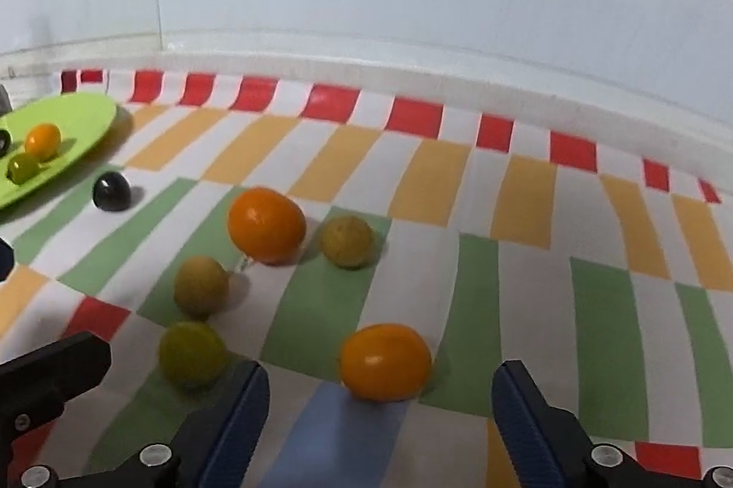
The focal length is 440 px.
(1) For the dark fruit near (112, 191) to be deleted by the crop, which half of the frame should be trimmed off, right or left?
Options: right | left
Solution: left
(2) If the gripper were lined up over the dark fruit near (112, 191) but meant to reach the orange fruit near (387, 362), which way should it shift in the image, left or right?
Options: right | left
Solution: right
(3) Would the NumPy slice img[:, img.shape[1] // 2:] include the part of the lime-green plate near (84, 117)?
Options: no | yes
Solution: no
